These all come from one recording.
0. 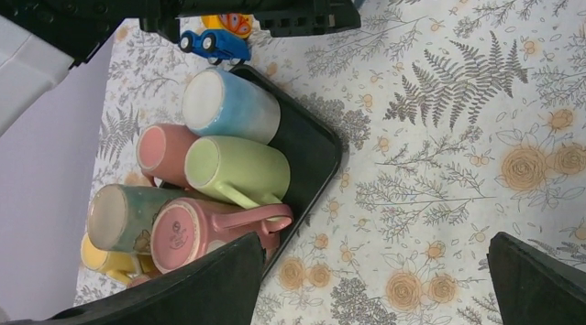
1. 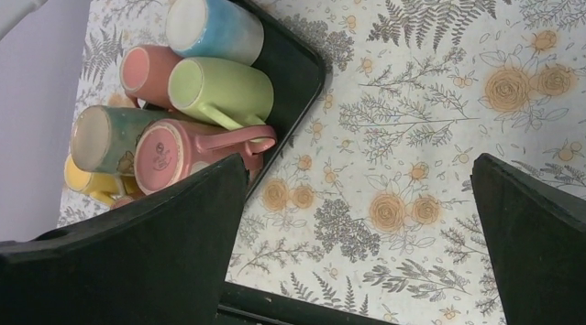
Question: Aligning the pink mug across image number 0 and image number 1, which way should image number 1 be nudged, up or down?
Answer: Down.

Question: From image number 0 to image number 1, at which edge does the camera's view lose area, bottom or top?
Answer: Top.

